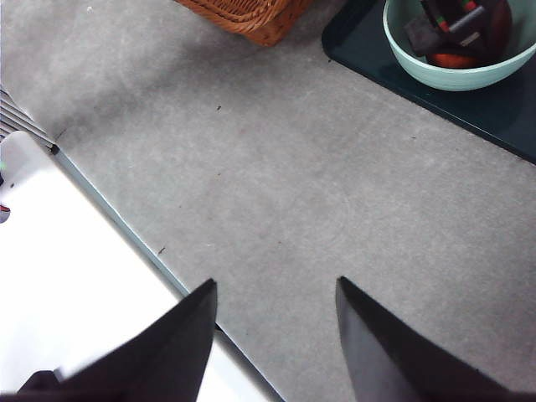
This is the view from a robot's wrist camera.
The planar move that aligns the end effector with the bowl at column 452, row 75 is 0.127 m to the right and 0.057 m up.
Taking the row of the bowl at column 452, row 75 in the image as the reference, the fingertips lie below it.
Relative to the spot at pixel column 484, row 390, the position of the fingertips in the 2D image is higher.
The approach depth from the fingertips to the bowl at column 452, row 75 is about 0.181 m.
